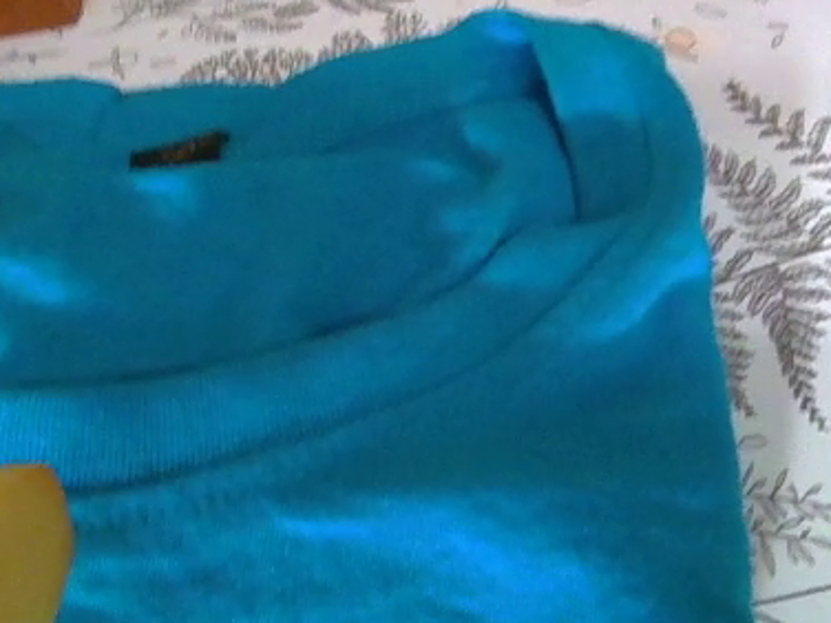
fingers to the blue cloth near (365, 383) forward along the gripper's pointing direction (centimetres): 3
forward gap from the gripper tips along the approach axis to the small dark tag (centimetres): 8
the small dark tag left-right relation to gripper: left
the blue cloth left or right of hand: left
